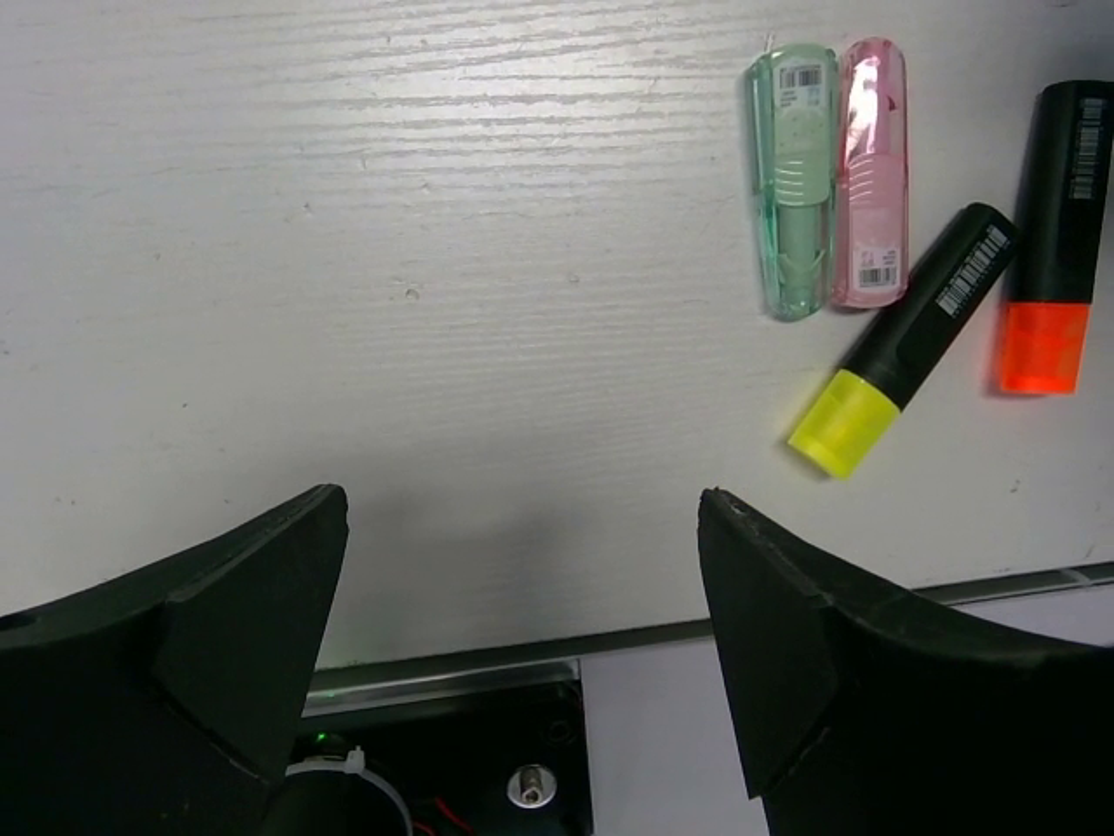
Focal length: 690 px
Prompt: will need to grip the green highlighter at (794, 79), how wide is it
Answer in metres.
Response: approx. 0.026m

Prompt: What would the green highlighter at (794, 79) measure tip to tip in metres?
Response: approx. 0.086m

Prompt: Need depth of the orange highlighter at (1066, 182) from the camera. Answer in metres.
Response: approx. 0.228m

